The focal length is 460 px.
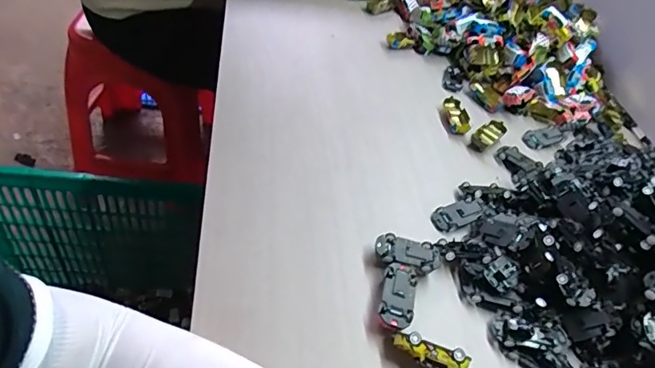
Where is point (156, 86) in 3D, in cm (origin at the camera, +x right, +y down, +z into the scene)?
(-42.2, -24.0, 113.0)

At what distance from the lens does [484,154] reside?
59.7cm

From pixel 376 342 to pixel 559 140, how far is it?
416mm

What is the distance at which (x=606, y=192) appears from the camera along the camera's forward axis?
485 millimetres

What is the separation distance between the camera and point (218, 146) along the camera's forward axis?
503 mm

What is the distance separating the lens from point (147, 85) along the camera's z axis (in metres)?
1.085

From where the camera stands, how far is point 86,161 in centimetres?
118.9

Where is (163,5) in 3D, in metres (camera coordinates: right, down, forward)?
(-0.321, -0.351, 0.899)

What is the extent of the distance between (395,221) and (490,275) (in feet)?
0.351

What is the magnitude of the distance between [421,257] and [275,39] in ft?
1.304

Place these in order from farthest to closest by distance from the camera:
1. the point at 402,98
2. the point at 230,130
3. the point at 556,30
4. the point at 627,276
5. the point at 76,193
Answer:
the point at 76,193 > the point at 556,30 > the point at 402,98 > the point at 230,130 > the point at 627,276

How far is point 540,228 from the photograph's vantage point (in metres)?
0.448

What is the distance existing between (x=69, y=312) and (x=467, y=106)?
546 mm

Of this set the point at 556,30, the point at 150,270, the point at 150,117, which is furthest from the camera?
the point at 150,117

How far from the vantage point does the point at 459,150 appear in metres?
0.595

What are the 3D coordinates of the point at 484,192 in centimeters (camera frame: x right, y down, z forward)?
(18.2, 1.0, 53.0)

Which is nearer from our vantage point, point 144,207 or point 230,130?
point 230,130

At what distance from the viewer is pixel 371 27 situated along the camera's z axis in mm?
761

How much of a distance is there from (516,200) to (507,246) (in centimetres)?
8.5

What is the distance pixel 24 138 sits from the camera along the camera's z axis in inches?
52.61

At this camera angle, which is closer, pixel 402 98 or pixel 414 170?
pixel 414 170

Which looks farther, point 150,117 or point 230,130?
point 150,117

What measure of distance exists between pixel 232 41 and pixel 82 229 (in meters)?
0.533
